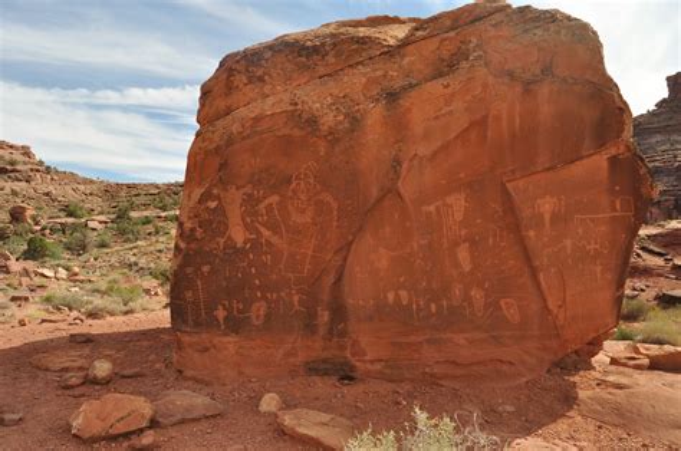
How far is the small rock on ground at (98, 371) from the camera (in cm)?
600.0
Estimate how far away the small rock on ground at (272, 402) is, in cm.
526.2
